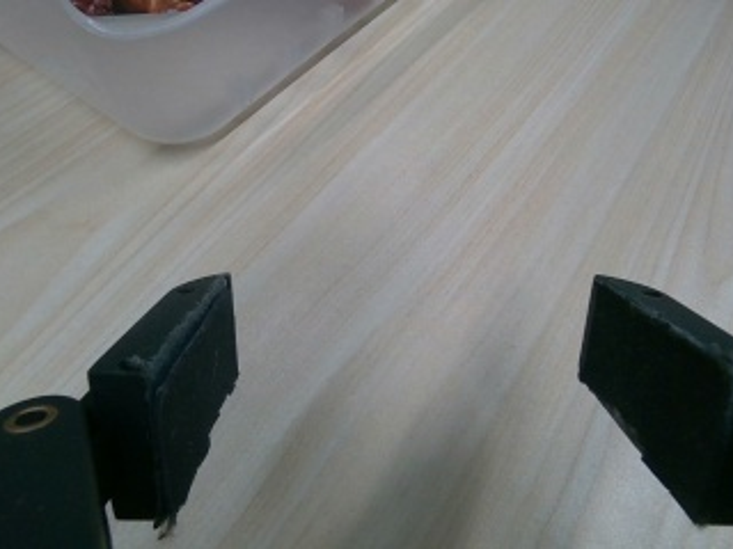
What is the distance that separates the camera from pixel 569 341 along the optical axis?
0.464 feet

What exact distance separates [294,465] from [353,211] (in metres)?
0.080

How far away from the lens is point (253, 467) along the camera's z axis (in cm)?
12.3

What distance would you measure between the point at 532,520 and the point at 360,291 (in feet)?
0.244

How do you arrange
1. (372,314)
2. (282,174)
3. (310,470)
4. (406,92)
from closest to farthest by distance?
(310,470)
(372,314)
(282,174)
(406,92)

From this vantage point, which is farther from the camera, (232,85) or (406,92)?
(406,92)

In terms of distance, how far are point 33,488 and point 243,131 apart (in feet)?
0.488

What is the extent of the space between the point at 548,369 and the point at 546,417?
14mm

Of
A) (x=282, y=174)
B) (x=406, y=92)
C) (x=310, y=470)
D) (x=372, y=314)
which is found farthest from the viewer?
(x=406, y=92)

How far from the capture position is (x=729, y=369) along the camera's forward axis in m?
0.064

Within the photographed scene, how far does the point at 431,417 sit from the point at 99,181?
132 millimetres

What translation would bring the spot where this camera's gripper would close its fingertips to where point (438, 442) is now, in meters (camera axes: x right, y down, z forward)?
(0.009, 0.036, 0.014)

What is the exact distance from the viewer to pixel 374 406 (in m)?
0.131

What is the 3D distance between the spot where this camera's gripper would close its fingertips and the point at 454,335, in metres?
0.034

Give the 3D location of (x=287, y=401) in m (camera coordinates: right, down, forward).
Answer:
(-0.021, 0.034, 0.132)

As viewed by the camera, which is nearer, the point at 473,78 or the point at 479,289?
the point at 479,289

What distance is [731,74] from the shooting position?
0.659 feet

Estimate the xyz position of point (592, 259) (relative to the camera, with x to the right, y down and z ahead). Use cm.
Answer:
(7.1, -0.5, 15.5)

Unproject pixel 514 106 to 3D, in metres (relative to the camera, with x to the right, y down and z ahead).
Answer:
(0.056, -0.064, 0.189)

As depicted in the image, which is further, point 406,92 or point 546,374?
point 406,92

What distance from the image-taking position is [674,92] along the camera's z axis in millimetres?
194

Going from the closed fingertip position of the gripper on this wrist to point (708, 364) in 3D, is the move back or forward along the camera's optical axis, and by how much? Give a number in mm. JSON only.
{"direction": "back", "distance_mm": 47}

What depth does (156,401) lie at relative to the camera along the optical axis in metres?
0.062

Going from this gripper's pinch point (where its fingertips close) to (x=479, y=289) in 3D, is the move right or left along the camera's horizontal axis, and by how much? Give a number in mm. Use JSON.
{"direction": "right", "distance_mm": 24}

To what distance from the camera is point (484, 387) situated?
0.441 ft

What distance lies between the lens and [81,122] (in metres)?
0.180

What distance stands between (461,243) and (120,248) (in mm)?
106
